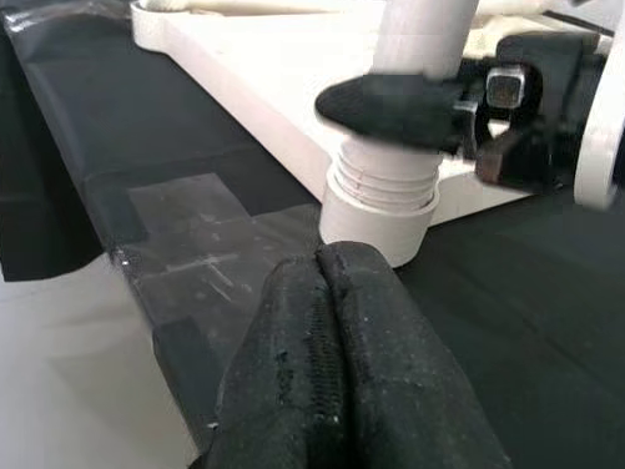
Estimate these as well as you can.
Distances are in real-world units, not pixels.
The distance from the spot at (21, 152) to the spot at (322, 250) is seventy-six centimetres.
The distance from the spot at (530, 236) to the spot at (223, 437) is twenty-seven centimetres.
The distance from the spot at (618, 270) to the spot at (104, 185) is twenty-eight centimetres.
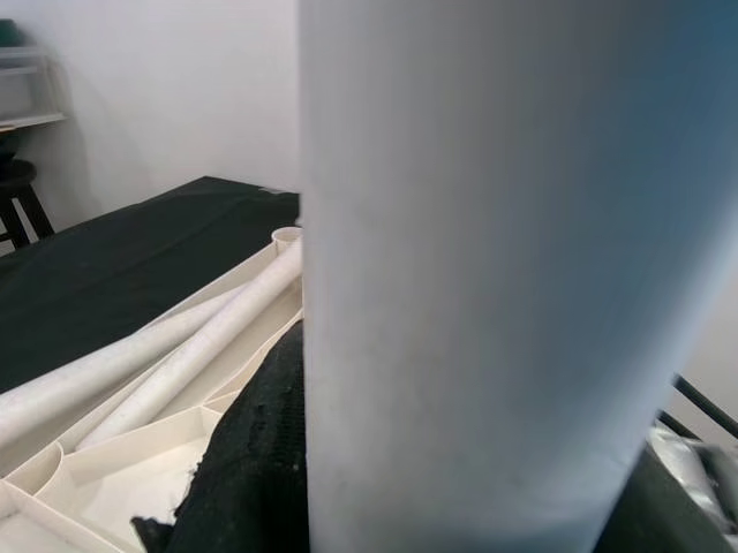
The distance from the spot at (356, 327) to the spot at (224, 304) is forty-nine centimetres.
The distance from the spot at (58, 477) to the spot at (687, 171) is thirty-eight centimetres.
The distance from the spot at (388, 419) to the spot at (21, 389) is forty-five centimetres.
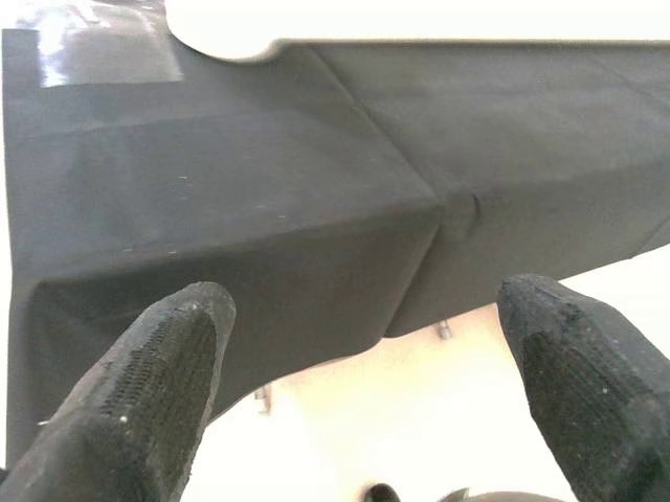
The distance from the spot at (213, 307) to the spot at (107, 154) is eighteen centimetres.
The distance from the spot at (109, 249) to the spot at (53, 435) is fifteen centimetres.
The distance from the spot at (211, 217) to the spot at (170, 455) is sixteen centimetres.
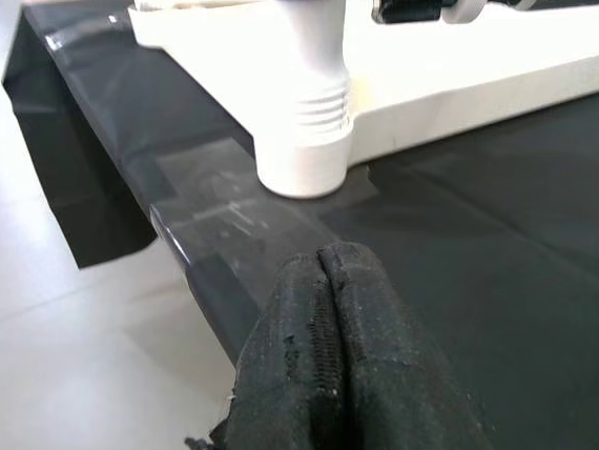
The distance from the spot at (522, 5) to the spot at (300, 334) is eighteen centimetres.
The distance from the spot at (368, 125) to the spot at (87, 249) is eighty-two centimetres.
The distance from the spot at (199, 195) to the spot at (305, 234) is seven centimetres.
